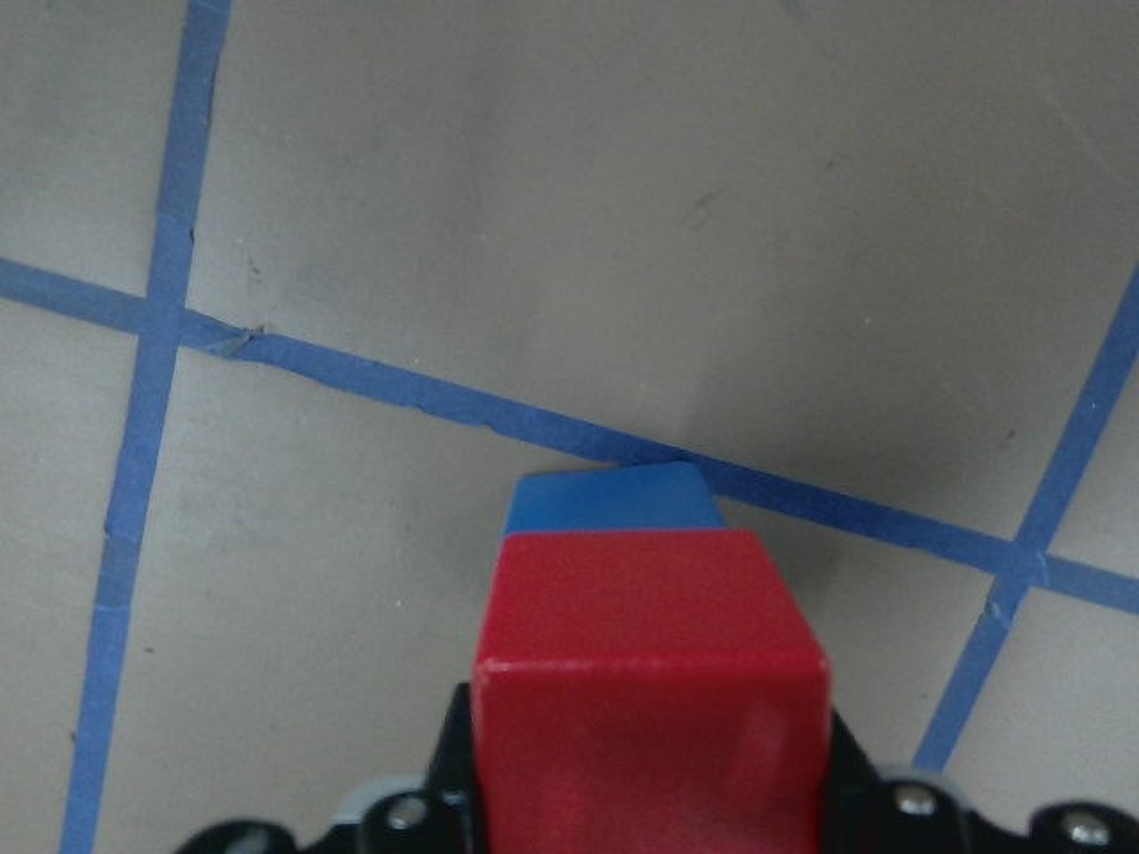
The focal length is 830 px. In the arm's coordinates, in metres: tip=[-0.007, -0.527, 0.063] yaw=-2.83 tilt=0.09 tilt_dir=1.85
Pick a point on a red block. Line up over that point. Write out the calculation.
Red block: pixel (650, 698)
Spot straight below the gripper: (618, 589)
Error right in the picture ~ 0.000 m
Error up in the picture ~ 0.029 m (measured parallel to the ground, though from here the point appears below the landing spot)
Picture right, in the arm's axes = (cos(yaw), sin(yaw)) = (cos(-2.83), sin(-2.83)) = (-0.952, -0.307)
Picture up, in the arm's axes = (-sin(yaw), cos(yaw)) = (0.307, -0.952)
Move = error right * picture right + error up * picture up = 0.000 * (-0.952, -0.307) + 0.029 * (0.307, -0.952) = (0.009, -0.028) m
Target = tip + move = (-0.007, -0.527) + (0.009, -0.028) = (0.002, -0.555) m
Distance to move = sqrt(0.009**2 + (-0.028)**2) = 0.029 m
Already lined up (within 0.02 m)? 0.029 >= 0.02, so no
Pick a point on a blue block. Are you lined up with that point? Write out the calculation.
Blue block: pixel (666, 497)
Spot straight below the gripper: (618, 589)
Error right in the picture ~ 0.010 m
Error up in the picture ~ 0.035 m
Picture right, in the arm's axes = (cos(yaw), sin(yaw)) = (cos(-2.83), sin(-2.83)) = (-0.952, -0.307)
Picture up, in the arm's axes = (-sin(yaw), cos(yaw)) = (0.307, -0.952)
Move = error right * picture right + error up * picture up = 0.010 * (-0.952, -0.307) + 0.035 * (0.307, -0.952) = (0.001, -0.036) m
Target = tip + move = (-0.007, -0.527) + (0.001, -0.036) = (-0.006, -0.563) m
Distance to move = sqrt(0.001**2 + (-0.036)**2) = 0.036 m
Lined up (within 0.02 m)? 0.036 >= 0.02, so no
